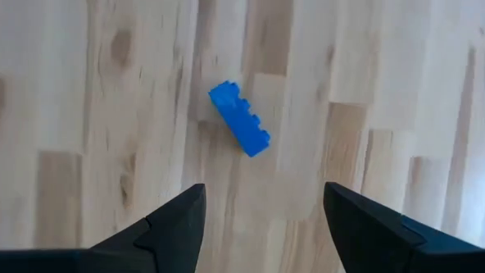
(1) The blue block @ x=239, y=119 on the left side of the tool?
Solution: Yes
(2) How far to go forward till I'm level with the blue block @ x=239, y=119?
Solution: Looks like 12.2 centimeters.
